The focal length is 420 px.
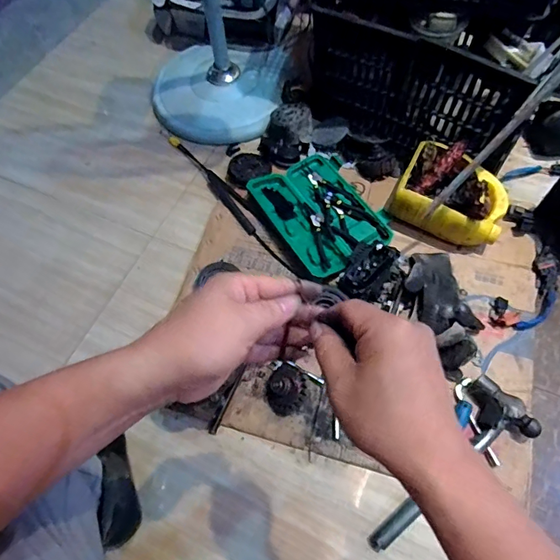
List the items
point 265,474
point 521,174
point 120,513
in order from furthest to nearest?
1. point 521,174
2. point 265,474
3. point 120,513

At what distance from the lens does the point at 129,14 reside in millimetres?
1385

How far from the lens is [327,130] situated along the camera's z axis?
1077 mm

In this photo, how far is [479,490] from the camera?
0.224 metres

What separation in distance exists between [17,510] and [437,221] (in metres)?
0.807

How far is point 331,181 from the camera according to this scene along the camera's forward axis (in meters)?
0.986

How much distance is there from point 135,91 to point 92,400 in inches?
45.04

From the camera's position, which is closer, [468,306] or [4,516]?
[4,516]

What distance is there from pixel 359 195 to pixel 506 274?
0.350 m

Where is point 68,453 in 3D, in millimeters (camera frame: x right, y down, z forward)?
(-133, 109, 267)

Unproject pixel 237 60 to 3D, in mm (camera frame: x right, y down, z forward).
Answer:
(-120, -617, 1193)

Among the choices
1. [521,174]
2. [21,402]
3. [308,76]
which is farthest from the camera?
[308,76]

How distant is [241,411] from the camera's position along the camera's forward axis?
0.771 metres

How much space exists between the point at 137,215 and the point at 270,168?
1.101ft

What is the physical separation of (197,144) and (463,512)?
1.026m

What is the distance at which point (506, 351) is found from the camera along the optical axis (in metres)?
0.792

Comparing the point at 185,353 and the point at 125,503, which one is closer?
the point at 185,353

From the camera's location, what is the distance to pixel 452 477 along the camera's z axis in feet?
0.743

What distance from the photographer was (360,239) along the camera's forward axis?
899 millimetres

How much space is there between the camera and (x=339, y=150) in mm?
1030

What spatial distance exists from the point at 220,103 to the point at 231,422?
794mm

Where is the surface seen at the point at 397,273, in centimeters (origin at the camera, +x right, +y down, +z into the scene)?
(23.9, -1.4, 86.6)

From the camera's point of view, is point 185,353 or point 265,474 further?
point 265,474
